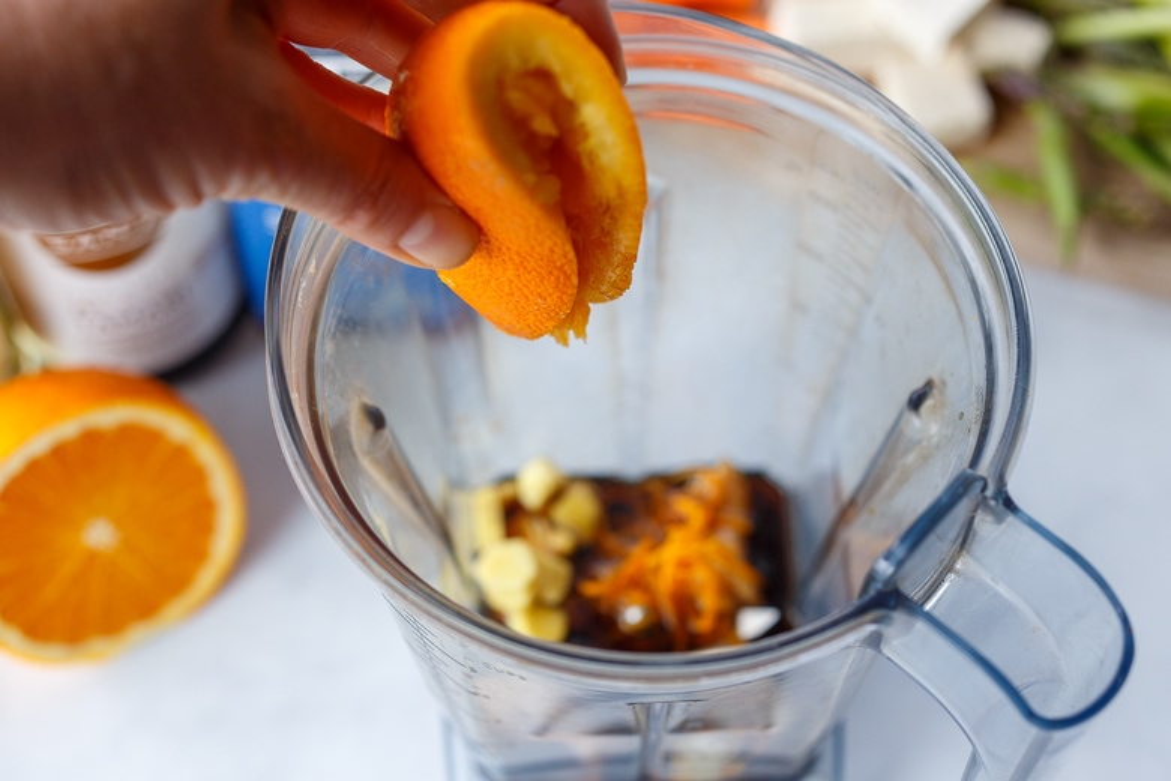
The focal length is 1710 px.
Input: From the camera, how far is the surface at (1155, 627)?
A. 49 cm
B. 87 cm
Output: A
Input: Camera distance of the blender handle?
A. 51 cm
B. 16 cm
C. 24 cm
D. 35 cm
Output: D
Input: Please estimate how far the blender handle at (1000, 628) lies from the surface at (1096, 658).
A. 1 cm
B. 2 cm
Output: B
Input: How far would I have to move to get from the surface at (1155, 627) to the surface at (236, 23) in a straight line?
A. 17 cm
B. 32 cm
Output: B
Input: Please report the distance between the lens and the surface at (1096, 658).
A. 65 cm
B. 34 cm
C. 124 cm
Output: B
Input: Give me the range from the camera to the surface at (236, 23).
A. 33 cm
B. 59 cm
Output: A
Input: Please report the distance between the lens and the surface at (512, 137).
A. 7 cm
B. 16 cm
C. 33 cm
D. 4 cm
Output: C
